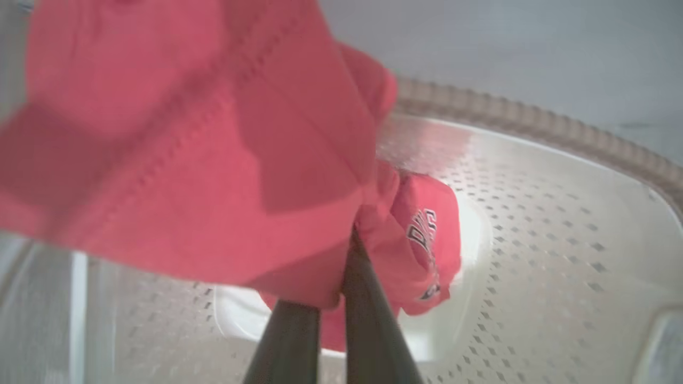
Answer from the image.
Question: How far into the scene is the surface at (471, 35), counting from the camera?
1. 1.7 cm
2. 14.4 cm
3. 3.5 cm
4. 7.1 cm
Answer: 2.

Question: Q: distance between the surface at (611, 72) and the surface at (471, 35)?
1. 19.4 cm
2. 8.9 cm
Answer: 2.

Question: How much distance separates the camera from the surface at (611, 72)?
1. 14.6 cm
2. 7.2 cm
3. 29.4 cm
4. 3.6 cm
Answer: 1.

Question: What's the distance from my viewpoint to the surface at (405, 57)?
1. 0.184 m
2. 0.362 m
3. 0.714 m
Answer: 1.

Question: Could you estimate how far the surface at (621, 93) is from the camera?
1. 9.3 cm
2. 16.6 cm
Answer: 2.

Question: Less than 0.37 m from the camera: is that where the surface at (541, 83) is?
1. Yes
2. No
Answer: 1.

